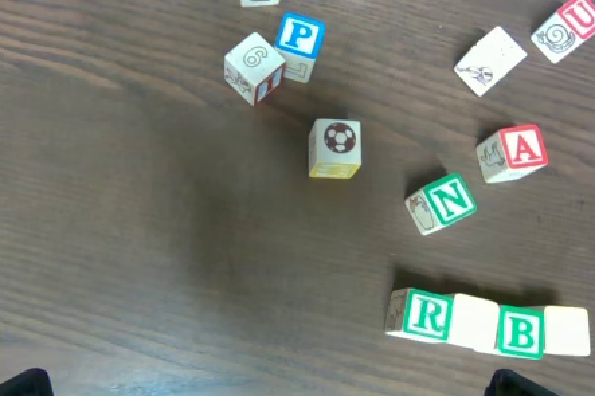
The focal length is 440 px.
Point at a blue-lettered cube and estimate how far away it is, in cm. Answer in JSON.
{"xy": [302, 28], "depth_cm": 29.7}
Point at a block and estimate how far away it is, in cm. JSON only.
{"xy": [254, 67], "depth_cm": 28.8}
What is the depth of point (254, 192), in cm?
30.4
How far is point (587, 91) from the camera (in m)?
0.342
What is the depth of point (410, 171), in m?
0.317
